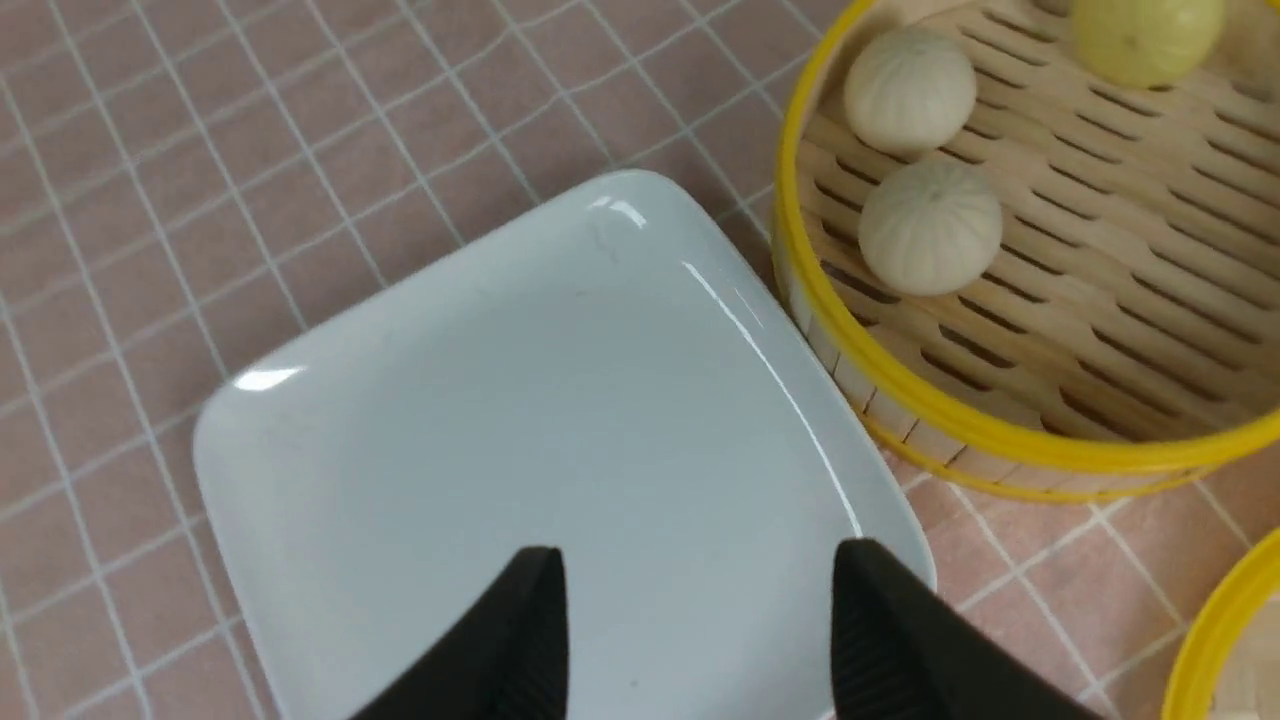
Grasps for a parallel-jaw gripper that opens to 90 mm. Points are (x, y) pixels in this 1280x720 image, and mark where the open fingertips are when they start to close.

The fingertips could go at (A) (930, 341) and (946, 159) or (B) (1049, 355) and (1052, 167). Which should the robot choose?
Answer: A

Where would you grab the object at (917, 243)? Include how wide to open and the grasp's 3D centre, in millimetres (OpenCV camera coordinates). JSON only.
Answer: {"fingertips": [[834, 218], [1017, 273]], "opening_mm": 74, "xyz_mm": [106, -53, 364]}

